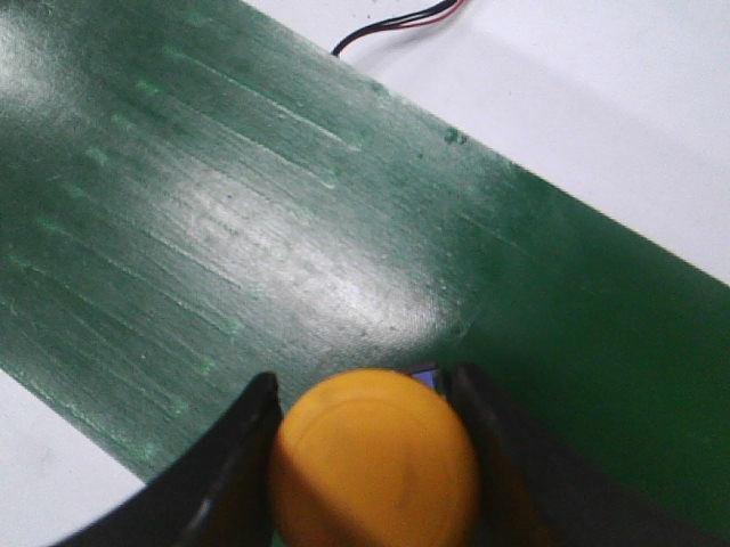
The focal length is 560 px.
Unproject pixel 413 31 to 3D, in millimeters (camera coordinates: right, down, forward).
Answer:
(25, -109, 268)

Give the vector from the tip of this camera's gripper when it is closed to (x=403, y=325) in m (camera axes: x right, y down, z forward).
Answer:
(0.010, -0.012, 0.056)

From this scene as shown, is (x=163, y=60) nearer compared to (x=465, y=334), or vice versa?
(x=465, y=334)

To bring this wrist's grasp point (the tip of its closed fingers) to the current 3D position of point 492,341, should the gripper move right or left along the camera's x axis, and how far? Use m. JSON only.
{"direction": "right", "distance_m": 0.036}

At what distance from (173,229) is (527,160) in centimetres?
15.6

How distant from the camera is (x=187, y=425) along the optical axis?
0.173 m

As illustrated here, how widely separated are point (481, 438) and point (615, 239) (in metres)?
0.104

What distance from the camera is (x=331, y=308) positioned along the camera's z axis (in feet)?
0.575

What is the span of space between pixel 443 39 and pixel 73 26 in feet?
0.513

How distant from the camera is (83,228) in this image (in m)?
0.186

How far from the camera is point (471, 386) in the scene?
0.102 metres

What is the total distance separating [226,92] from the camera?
0.190m

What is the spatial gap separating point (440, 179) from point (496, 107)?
3.88 inches

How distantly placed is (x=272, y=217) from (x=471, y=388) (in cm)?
10.1

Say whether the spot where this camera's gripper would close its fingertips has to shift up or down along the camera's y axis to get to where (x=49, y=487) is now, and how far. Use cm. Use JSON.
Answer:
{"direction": "down", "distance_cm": 6.6}

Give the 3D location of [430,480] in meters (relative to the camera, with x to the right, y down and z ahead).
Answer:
(0.011, 0.034, 0.088)

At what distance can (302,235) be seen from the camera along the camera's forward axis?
0.180 meters

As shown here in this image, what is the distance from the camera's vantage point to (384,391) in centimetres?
9.5

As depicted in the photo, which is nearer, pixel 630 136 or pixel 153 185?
pixel 153 185

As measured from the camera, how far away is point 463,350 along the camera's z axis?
170 mm

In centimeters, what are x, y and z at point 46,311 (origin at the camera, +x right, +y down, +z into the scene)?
(-10.2, 1.7, 18.3)

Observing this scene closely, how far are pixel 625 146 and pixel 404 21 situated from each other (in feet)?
0.378

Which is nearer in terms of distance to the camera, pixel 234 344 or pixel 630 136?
pixel 234 344

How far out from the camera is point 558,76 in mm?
259

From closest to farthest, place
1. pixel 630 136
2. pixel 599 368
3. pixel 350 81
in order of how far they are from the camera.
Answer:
1. pixel 599 368
2. pixel 350 81
3. pixel 630 136

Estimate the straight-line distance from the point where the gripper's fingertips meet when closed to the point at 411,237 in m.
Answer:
0.073

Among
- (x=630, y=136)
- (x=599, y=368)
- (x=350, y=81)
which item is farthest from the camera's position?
(x=630, y=136)
